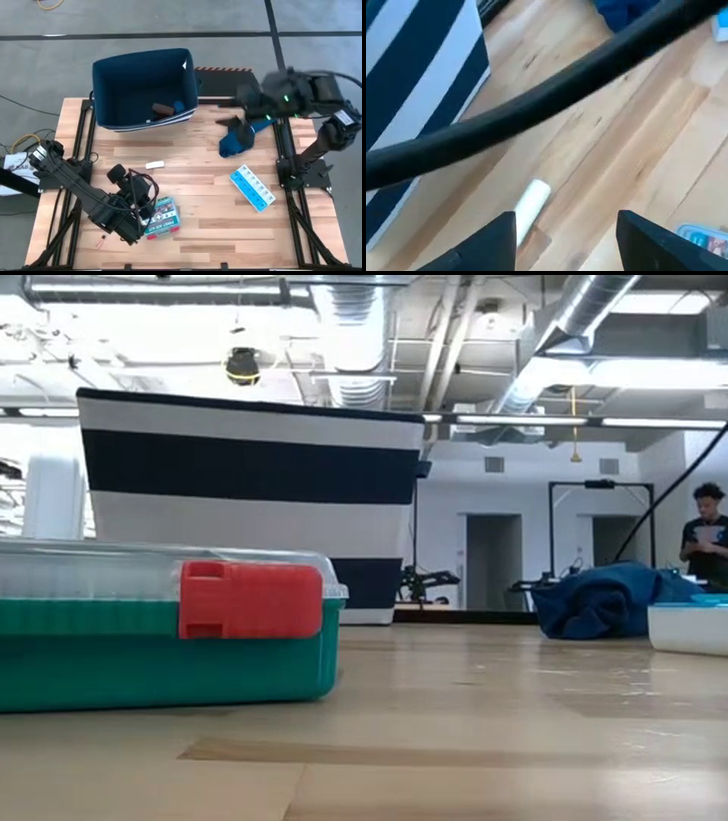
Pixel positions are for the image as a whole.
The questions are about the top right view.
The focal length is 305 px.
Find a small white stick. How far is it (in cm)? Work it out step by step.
Pixel: (532, 203)
Edge pixels: (515, 205), (536, 217)
Span in the image = sqrt((536 - 515)**2 + (217 - 205)**2) = 24 px
Physical span ~ 2.8 cm
Distance = focal length * physical span / span in the image = 305 * 2.8 / 24 = 35.6 cm
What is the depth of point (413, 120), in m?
0.349
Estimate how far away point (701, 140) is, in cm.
35.0
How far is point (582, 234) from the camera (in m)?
0.346
